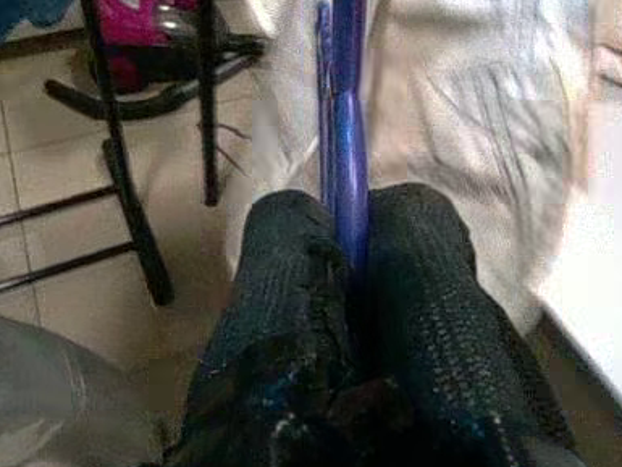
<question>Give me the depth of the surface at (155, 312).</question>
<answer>108.5 cm</answer>
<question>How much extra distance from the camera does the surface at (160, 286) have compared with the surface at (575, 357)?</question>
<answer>78.6 cm</answer>
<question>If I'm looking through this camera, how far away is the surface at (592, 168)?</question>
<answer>35.9 cm</answer>
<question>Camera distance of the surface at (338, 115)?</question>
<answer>9.9 cm</answer>
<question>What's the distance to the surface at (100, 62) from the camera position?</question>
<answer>85.6 cm</answer>
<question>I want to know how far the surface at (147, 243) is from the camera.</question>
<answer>111.7 cm</answer>
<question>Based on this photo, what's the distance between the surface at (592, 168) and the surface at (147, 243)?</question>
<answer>87.4 cm</answer>
